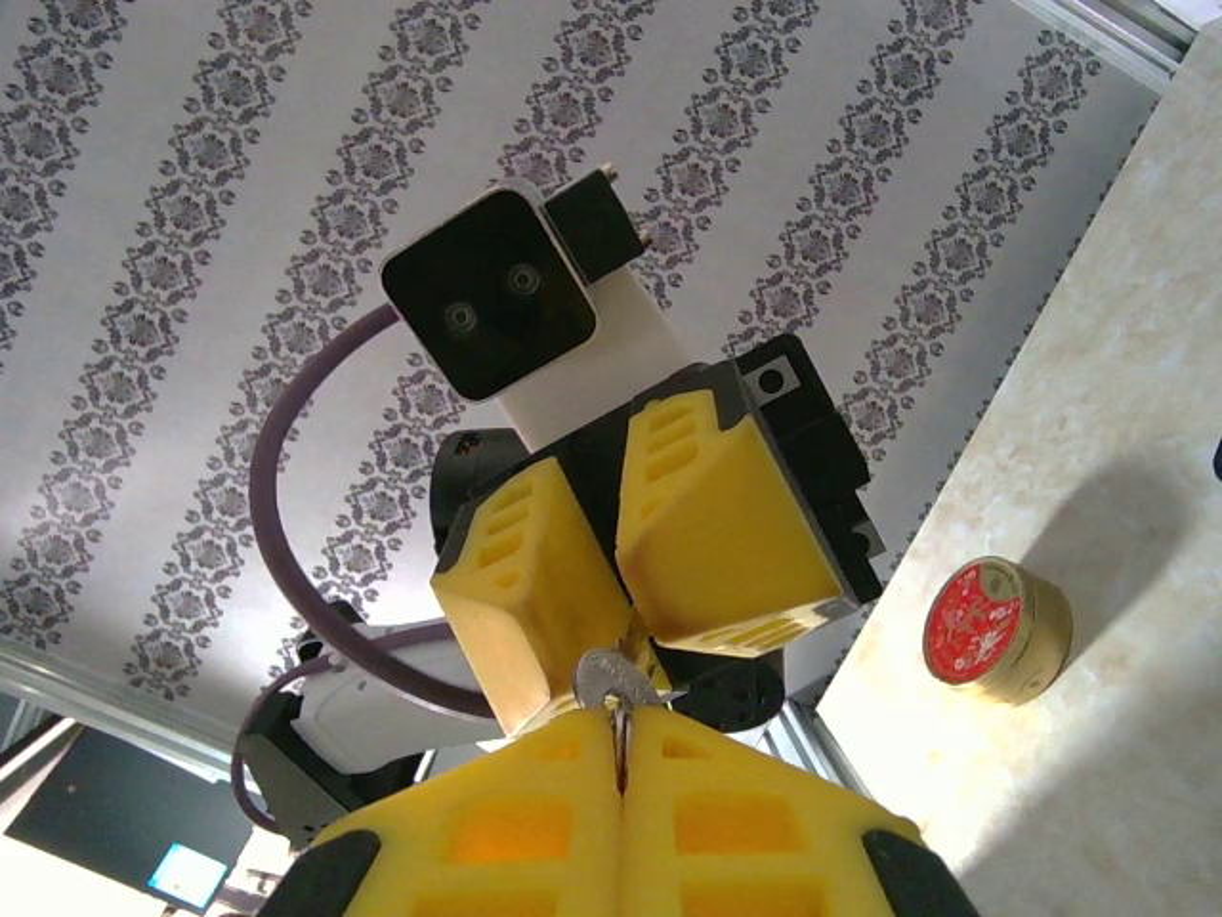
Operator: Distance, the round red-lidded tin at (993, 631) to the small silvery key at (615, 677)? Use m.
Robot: 0.48 m
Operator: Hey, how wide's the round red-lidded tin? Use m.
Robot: 0.10 m
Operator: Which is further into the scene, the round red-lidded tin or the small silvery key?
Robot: The round red-lidded tin
